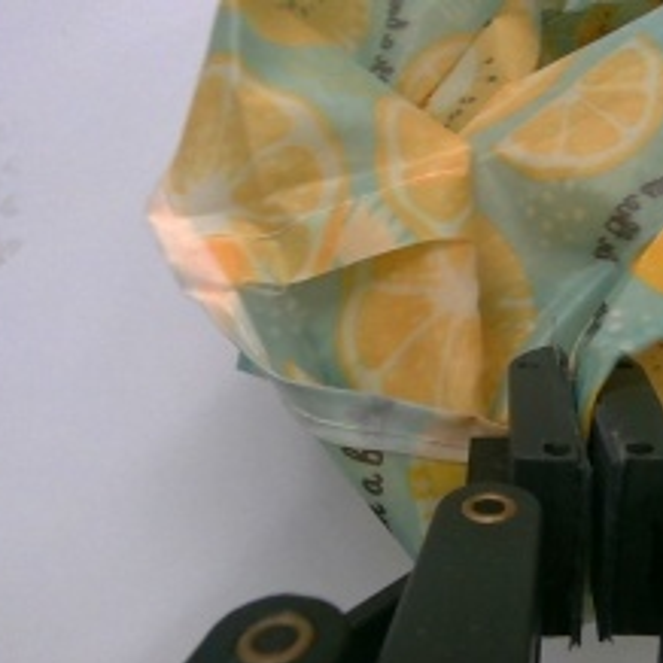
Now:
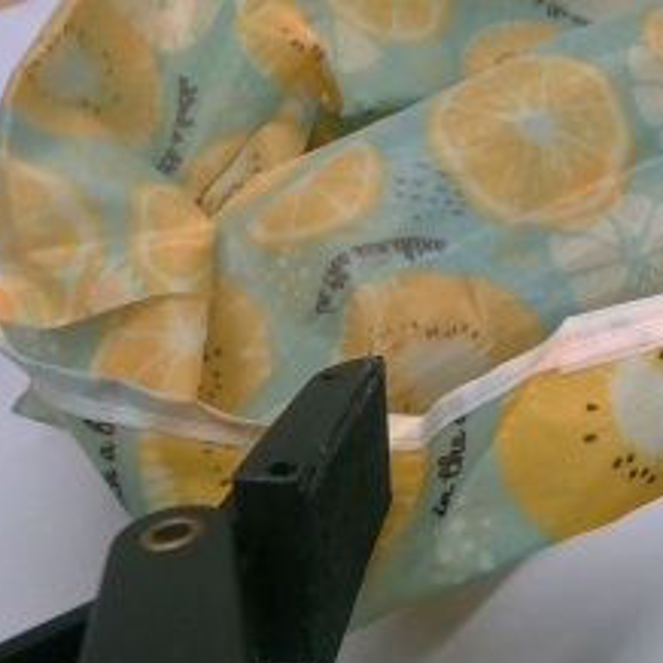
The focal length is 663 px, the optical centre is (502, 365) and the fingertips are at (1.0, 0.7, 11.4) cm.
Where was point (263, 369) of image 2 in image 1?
[524, 323]
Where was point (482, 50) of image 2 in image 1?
out of view
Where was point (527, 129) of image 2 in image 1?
out of view
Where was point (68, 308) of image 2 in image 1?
[311, 260]
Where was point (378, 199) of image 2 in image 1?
out of view
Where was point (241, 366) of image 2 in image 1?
[498, 319]
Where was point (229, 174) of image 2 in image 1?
[450, 85]
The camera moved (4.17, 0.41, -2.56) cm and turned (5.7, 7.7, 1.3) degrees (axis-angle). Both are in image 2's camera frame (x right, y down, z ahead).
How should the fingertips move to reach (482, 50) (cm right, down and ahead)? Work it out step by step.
Match in image 1: out of view, so can't triangulate
Depth by eye ≈ 19.7 cm
Right of the camera = (x - centre x) · depth / focal length = (482 - 502) · 19.7 / 663 = -0.6 cm
Down from the camera = (y - centre y) · depth / focal length = (50 - 365) · 19.7 / 663 = -9.4 cm
Offset = (right, down, depth) - fingertips = (-0.6, -9.4, 19.7) - (1.0, 0.7, 11.4) = (-1.6, -10.1, 8.3) cm
Between the fingers? no
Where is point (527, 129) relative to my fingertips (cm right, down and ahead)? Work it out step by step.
Match in image 1: out of view, so can't triangulate
Depth by eye ≈ 15.9 cm
Right of the camera = (x - centre x) · depth / focal length = (527 - 502) · 15.9 / 663 = 0.6 cm
Down from the camera = (y - centre y) · depth / focal length = (129 - 365) · 15.9 / 663 = -5.7 cm
Offset = (right, down, depth) - fingertips = (0.6, -5.7, 15.9) - (1.0, 0.7, 11.4) = (-0.4, -6.4, 4.5) cm
Between the fingers? no
